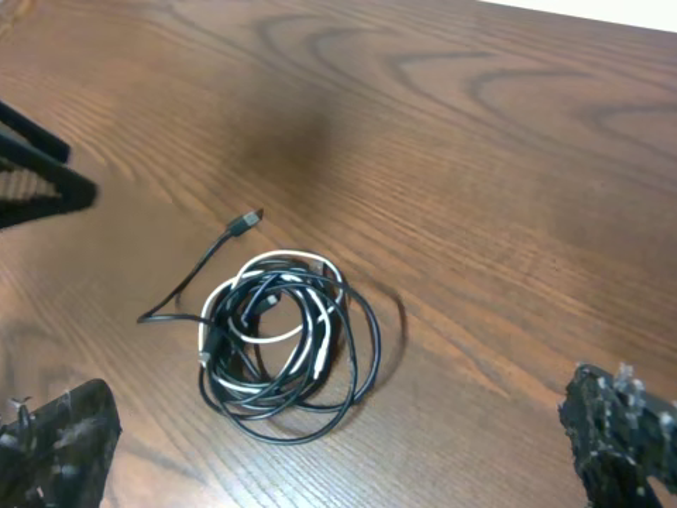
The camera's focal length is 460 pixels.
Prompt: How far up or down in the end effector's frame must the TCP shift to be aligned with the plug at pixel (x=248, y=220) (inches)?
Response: It's 3.5 in down in the gripper's frame.

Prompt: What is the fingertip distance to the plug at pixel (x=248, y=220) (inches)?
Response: Approximately 14.5 in.

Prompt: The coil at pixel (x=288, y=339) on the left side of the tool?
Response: yep

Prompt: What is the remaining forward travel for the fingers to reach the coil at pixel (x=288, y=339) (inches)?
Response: The coil at pixel (x=288, y=339) is 10.0 in ahead.

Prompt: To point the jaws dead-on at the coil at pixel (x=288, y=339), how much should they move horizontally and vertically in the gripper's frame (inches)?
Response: Go 1.3 in left and 6.3 in down.

